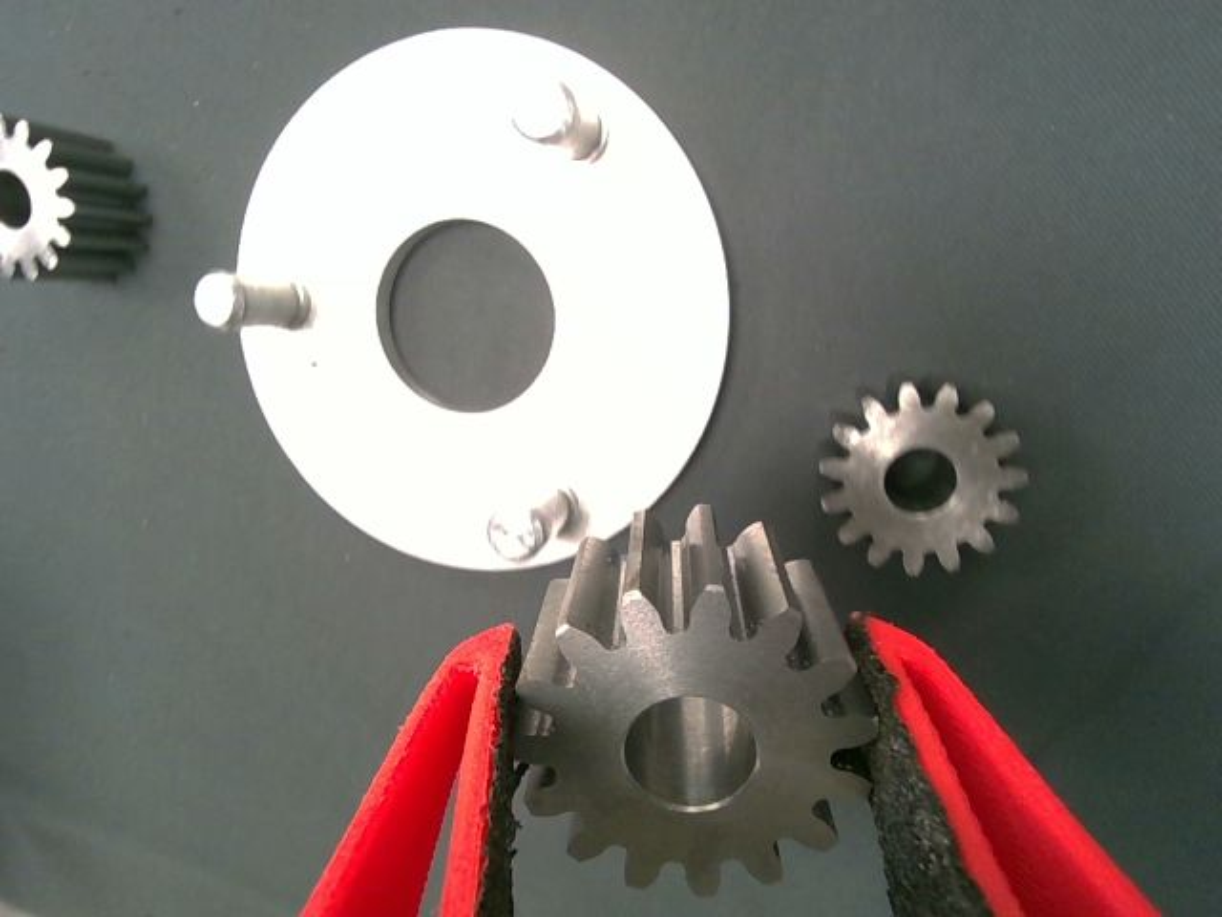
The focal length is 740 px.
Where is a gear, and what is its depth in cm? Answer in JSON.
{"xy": [663, 688], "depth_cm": 8.1}
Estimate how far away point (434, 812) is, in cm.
7.5
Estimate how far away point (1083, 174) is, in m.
0.157
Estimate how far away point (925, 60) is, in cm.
16.0
